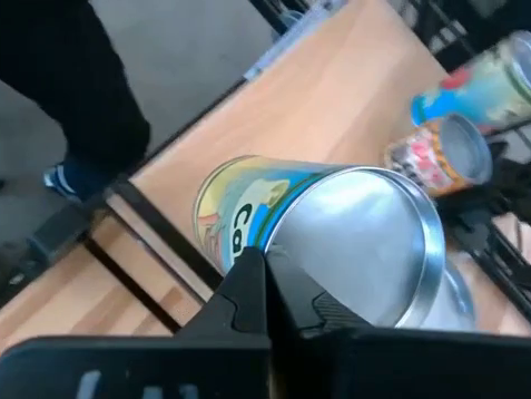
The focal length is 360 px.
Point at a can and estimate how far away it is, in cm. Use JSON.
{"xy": [508, 85], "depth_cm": 28.8}
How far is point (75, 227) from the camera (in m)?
0.30
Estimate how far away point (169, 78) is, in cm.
121.9
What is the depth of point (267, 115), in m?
0.28
